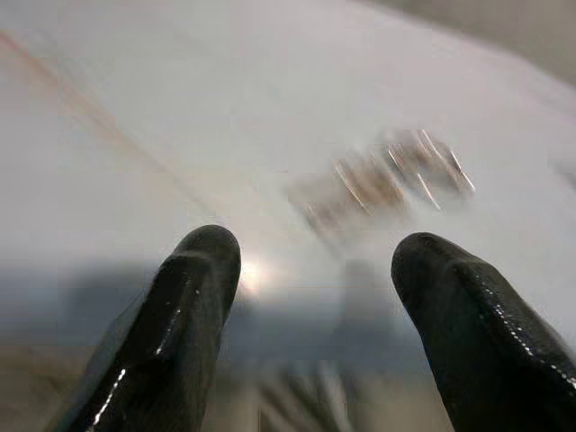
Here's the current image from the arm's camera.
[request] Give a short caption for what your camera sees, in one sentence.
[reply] Two dark gripper fingers reach over a pale surface toward a blurry metallic-looking item.
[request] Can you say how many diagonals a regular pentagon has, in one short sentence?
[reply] A regular pentagon has five diagonals.
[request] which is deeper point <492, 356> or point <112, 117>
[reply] point <112, 117>
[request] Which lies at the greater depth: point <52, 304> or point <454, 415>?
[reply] point <52, 304>
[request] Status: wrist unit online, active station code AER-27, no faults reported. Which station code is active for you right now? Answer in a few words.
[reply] Station code AER-27
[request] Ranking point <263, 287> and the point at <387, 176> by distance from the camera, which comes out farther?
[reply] the point at <387, 176>
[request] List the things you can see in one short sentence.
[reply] I can see two black gripper fingers, a pale surface, a blurry brownish and silvery item, and a faint orange-brown streak.
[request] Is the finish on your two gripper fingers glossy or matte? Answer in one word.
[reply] Glossy
